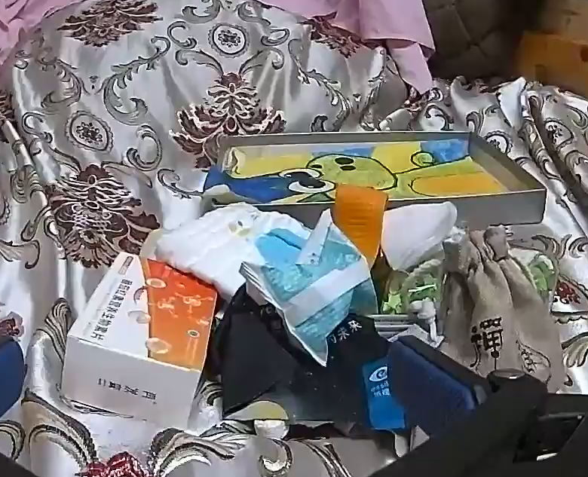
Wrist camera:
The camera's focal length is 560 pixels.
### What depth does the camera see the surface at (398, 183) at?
66.8 cm

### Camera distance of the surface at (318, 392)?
30.0 cm

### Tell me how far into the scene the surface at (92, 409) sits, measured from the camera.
28.7 cm

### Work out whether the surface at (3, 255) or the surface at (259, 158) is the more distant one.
the surface at (259, 158)

